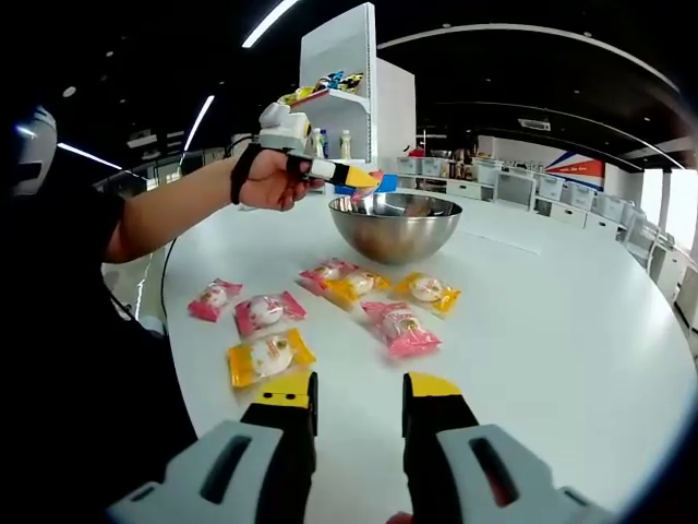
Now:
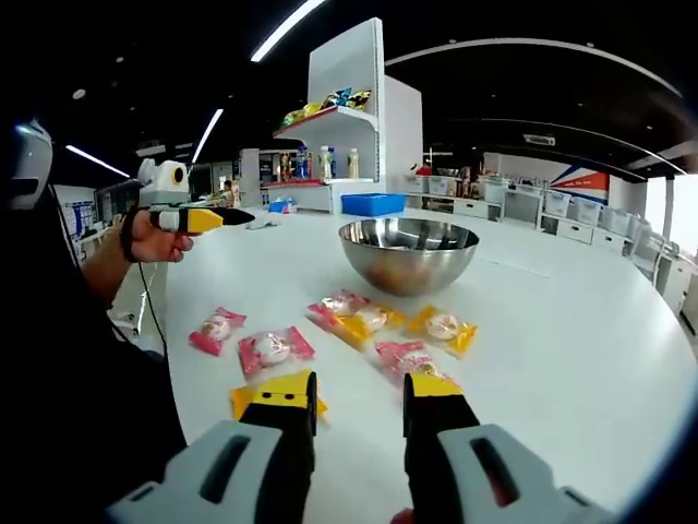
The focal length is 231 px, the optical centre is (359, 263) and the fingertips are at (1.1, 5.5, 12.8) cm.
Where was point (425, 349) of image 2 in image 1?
[409, 308]
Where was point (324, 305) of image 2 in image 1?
[315, 271]
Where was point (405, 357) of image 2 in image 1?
[389, 313]
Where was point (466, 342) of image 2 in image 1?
[449, 303]
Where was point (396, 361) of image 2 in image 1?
[381, 319]
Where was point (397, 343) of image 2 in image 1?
[383, 303]
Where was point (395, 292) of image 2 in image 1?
[381, 259]
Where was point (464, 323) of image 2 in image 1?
[447, 287]
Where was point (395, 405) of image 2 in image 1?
[380, 362]
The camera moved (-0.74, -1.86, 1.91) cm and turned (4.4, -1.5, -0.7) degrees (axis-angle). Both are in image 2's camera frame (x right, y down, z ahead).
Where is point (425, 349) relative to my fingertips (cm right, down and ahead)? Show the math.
In image 1: (409, 308)
Lens distortion: too large to triangulate
Depth by eye ~ 20.1 cm
Right of the camera ~ 6.3 cm
Down from the camera ~ 8.2 cm
From the fingertips = (right, down, depth) - fingertips = (6.3, 8.2, 20.1) - (1.1, 5.5, 12.8) = (5.2, 2.7, 7.3) cm
Between the fingers? no
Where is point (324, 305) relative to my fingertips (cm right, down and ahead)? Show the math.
In image 1: (315, 271)
Lens distortion: small
Corrected for the turn = (315, 271) rotated by (-4.4, 1.5, 0.7) degrees = (321, 288)
Disparity in y = 288 - 305 = -17 px
Pixels from centre = 288 - 263 = 25 px
Depth = (focal length * move down - pixels from centre * move ahead) / disparity = (231 * (-1.86) - 25 * 1.91) / (-17) = (-429.66 - 47.75) / (-17) = -477.41 / (-17) = 28.1 cm
Right of the camera = (x - centre x) * depth / focal length = (324 - 359) * 28.1 / 231 = -4.3 cm
Down from the camera = (y - centre y) * depth / focal length = (305 - 263) * 28.1 / 231 = 5.1 cm
From the fingertips = (right, down, depth) - fingertips = (-4.3, 5.1, 28.1) - (1.1, 5.5, 12.8) = (-5.4, -0.4, 15.3) cm
Between the fingers? no
